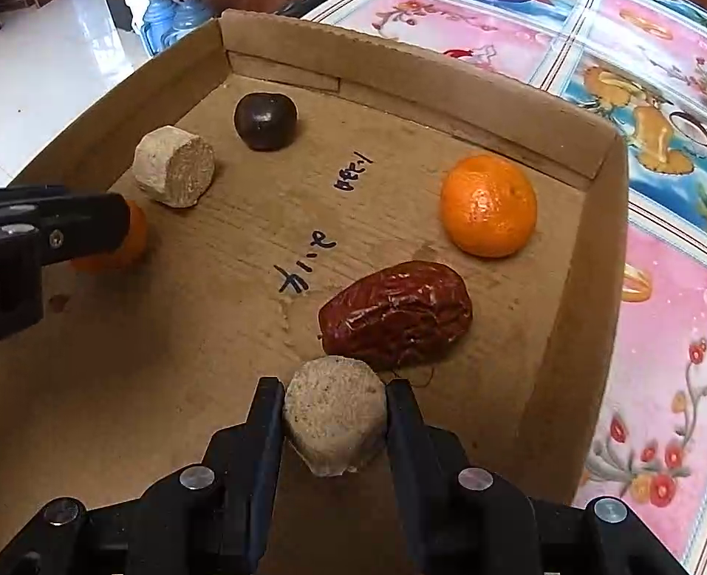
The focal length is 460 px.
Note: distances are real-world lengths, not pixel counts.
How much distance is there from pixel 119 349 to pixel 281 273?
6.3 cm

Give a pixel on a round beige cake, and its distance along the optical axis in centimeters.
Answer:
(334,413), 10.7 centimeters

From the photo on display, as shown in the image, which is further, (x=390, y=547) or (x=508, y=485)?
(x=390, y=547)

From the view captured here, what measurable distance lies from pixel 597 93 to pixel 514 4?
12.4cm

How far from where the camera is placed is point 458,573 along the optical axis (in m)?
0.07

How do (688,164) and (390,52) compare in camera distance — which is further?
(688,164)

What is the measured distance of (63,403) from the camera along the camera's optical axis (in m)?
0.13

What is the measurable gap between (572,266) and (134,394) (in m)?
0.16

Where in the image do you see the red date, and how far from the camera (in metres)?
(397, 312), 0.123 metres

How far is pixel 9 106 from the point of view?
152.9 cm

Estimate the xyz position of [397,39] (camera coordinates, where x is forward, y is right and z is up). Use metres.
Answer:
(0.252, 0.029, 0.154)

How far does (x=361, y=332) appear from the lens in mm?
125

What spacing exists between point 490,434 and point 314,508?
57 millimetres

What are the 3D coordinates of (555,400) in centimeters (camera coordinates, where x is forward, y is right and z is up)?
(11.9, 5.8, -3.3)

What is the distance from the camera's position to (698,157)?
0.20m

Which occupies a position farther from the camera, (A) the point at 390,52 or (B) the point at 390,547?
(A) the point at 390,52

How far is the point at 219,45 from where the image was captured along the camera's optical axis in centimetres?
20.8

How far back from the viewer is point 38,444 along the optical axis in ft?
0.40

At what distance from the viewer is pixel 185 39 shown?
188 millimetres
